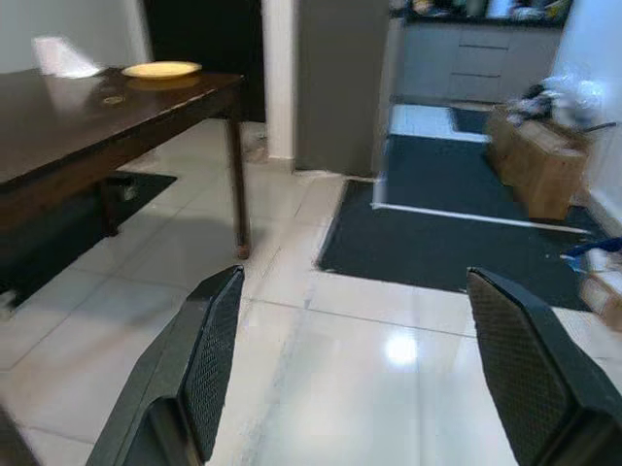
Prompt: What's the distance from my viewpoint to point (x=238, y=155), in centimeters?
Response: Around 125.8 centimeters

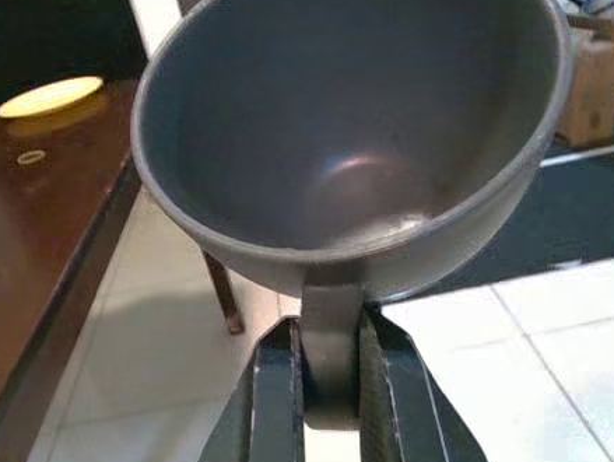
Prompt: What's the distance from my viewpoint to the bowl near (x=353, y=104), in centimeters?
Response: Around 16.9 centimeters

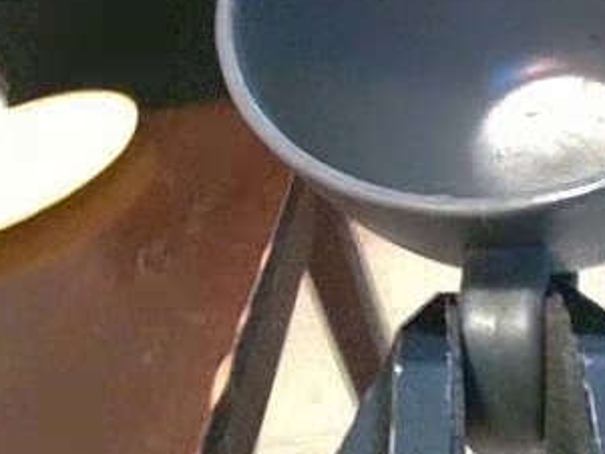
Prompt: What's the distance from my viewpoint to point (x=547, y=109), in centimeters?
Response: Around 17.3 centimeters

